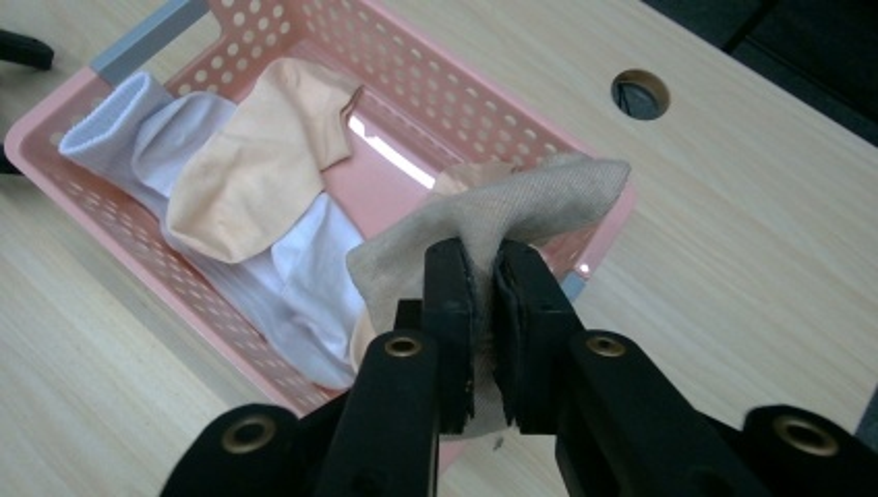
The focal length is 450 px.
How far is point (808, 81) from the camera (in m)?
1.161
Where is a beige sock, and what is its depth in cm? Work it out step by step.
Location: (247, 185)
Endpoints: (226, 126), (312, 198)
Apparent size = √((312 - 226)² + (198 - 126)²) = 112 px
Physical size ≈ 7.5 cm
Distance = focal length · physical size / apparent size = 450 · 7.5 / 112 = 30.1 cm
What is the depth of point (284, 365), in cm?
26.3
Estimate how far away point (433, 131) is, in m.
0.342
